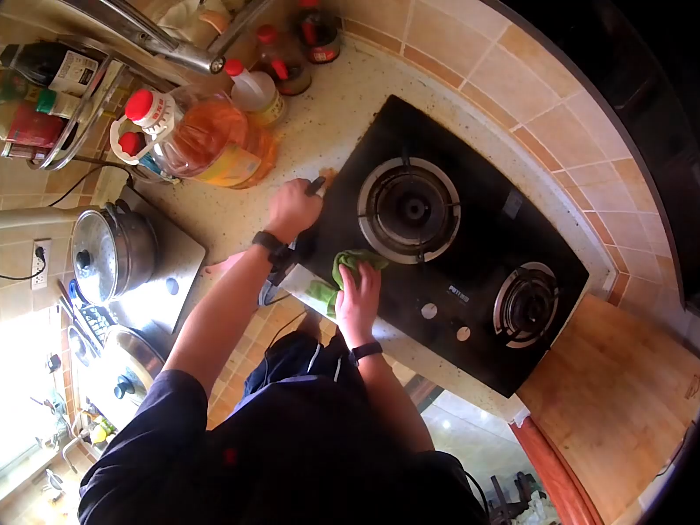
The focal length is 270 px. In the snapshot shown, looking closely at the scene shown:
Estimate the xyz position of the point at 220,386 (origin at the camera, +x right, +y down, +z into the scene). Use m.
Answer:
(-0.798, 0.794, 1.427)

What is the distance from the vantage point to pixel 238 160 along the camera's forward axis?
394mm

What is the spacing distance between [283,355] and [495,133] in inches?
29.68

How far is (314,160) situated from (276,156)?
8.6 centimetres

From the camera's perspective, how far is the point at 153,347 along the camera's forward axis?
537 millimetres

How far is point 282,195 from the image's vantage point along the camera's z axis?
43.9 cm

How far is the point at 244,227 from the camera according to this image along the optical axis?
565 millimetres

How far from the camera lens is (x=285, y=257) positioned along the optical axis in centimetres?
44.4

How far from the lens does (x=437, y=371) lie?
23.81 inches

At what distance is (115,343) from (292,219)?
63.2 centimetres

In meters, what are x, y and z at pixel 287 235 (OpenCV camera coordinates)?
(-0.099, -0.043, 0.420)

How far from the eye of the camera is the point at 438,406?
1.43 meters

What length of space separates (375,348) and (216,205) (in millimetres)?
476

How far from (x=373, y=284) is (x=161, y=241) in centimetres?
50.4

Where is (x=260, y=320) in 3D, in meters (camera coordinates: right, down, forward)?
(-0.481, 0.319, 1.388)

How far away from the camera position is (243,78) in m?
0.35

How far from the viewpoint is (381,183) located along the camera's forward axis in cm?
54.5
